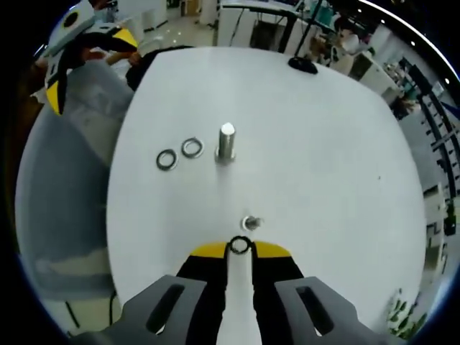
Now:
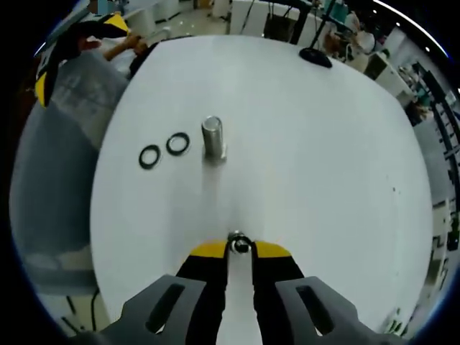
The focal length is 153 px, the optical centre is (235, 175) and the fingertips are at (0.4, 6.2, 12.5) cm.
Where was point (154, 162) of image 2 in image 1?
[171, 165]
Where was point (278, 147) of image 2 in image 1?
[276, 150]
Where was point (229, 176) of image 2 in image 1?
[237, 178]
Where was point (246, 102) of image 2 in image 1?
[246, 110]
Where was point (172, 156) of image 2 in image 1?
[186, 159]
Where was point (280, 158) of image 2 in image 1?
[278, 159]
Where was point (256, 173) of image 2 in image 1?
[259, 172]
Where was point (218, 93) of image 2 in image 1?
[221, 102]
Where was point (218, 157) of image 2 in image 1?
[229, 160]
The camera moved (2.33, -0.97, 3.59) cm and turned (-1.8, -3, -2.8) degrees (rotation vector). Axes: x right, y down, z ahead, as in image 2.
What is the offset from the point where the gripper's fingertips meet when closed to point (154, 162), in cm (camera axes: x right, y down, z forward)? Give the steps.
Match in image 1: (171, 165)
Lens distortion: too large to triangulate
Estimated depth ≈ 17.9 cm
Right of the camera ≈ -10.6 cm
Down from the camera ≈ -1.6 cm
Offset = (right, down, depth) − fingertips = (-10.6, -1.6, 17.9) − (0.4, 6.2, 12.5) = (-11.0, -7.8, 5.4) cm
Between the fingers? no
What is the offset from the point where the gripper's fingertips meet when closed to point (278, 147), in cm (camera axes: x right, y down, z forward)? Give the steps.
Match in image 1: (276, 150)
Lens distortion: small
Without the rotation = (276, 150) rotated by (1.8, 3, 2.8) degrees = (286, 147)
Shift in x = 286 − 278 = 8 px, too small to triangulate
Estimated depth ≈ 19.9 cm
Right of the camera ≈ 5.9 cm
Down from the camera ≈ -3.7 cm
Offset = (right, down, depth) − fingertips = (5.9, -3.7, 19.9) − (0.4, 6.2, 12.5) = (5.5, -9.9, 7.4) cm
Between the fingers? no
